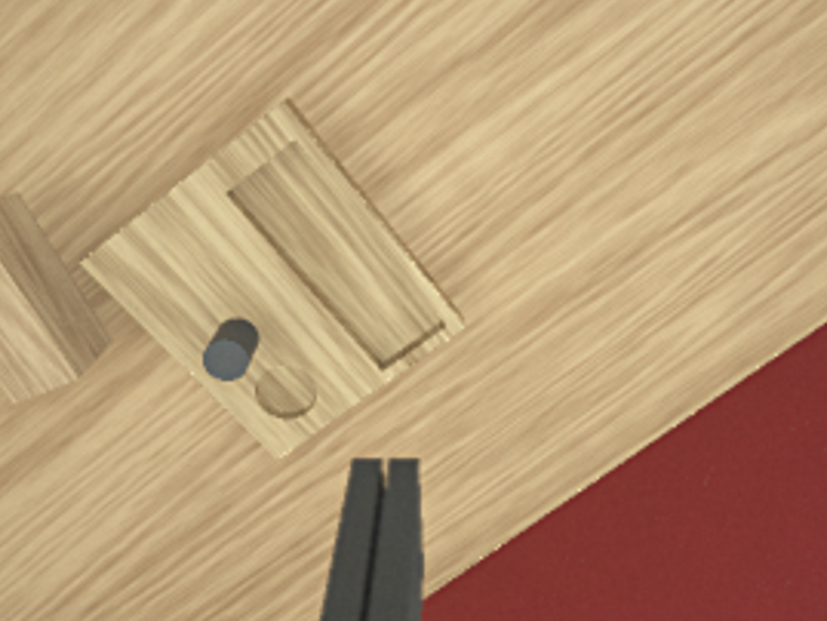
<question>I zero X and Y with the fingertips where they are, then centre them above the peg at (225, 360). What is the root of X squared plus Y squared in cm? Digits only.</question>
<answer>14.6</answer>
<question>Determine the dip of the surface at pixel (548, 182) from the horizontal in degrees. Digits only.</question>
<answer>0</answer>
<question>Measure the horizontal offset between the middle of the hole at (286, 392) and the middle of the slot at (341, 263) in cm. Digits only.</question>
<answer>9.1</answer>
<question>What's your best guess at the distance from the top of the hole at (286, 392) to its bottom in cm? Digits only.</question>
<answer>0.9</answer>
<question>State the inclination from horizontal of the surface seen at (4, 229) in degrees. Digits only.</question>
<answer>90</answer>
